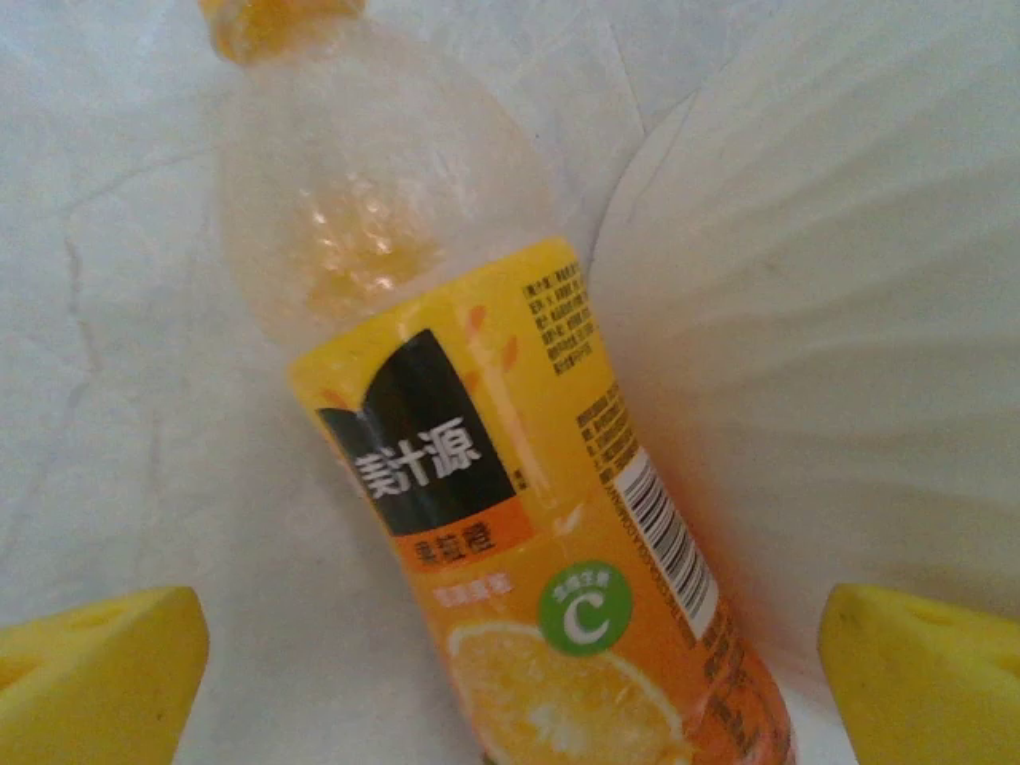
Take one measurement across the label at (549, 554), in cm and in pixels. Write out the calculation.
True span ≈ 4.8 cm
Opposite edges: (424, 613), (668, 499)
Apparent span = √((668 − 424)² + (613 − 499)²) = 269 px
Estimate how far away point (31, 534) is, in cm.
12.4
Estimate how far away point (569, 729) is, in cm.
10.1
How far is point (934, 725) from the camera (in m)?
0.070
